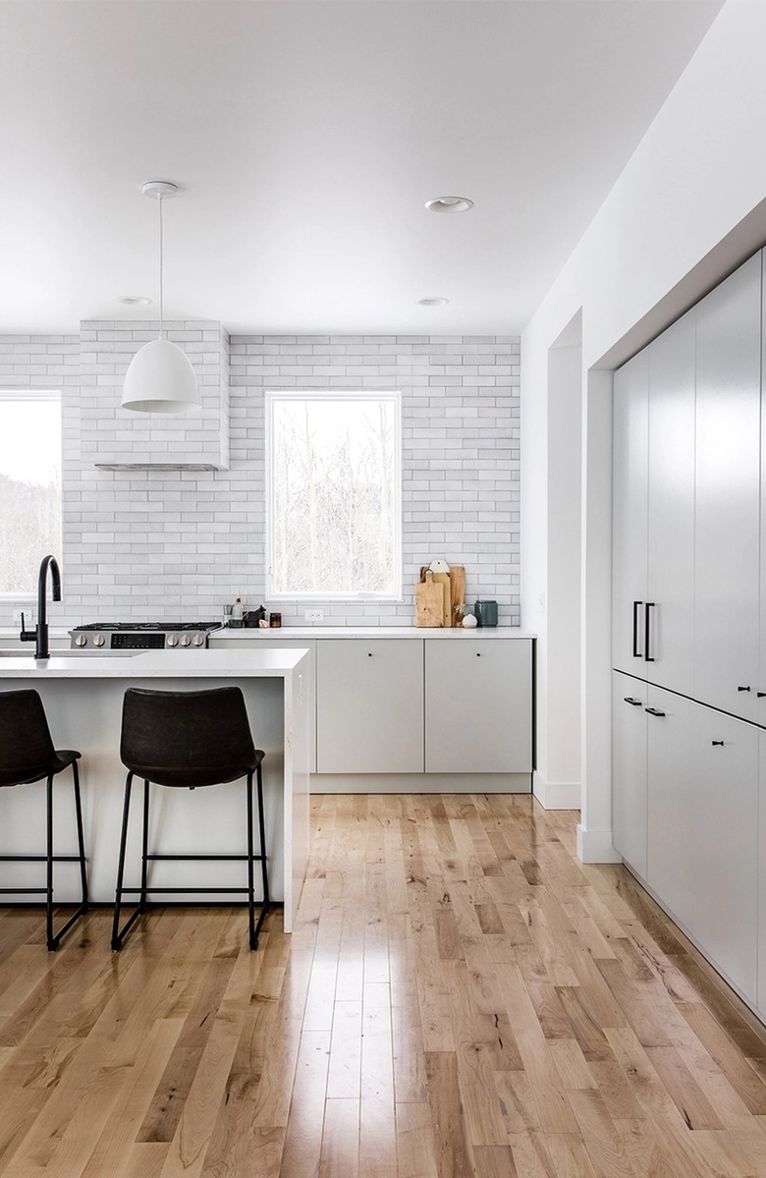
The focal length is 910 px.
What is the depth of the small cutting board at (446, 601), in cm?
597.3
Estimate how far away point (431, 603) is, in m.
5.914
